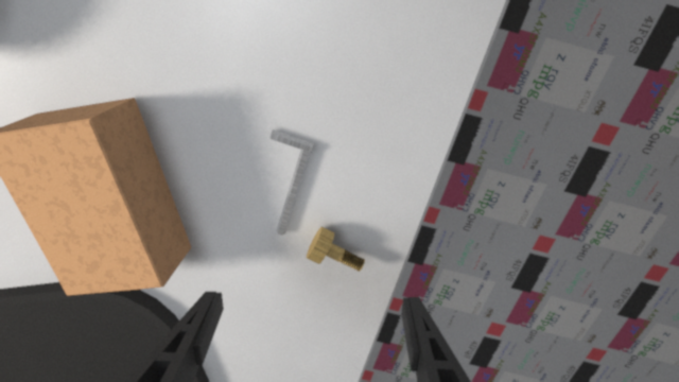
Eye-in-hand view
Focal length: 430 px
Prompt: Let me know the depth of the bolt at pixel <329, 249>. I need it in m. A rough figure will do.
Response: 0.23 m.

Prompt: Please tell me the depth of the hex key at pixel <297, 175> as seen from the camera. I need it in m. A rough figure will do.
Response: 0.22 m.

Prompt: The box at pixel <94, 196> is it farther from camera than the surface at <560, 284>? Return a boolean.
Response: False

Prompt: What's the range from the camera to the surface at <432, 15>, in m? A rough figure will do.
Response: 0.19 m.

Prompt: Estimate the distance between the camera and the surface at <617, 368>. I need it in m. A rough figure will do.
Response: 1.17 m.

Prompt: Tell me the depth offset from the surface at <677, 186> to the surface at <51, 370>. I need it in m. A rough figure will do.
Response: -0.62 m.

